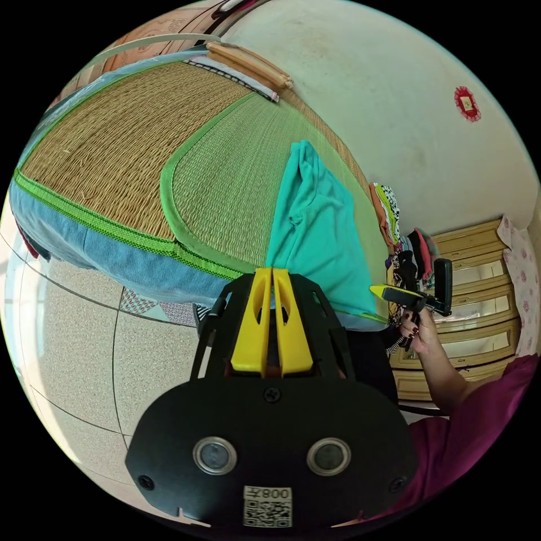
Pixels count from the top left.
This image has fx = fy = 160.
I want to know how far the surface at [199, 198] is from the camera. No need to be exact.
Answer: 18 centimetres
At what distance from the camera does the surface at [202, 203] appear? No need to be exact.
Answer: 18 centimetres
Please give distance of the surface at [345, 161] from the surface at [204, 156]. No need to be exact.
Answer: 90 centimetres
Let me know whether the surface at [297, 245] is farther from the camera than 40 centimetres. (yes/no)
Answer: no
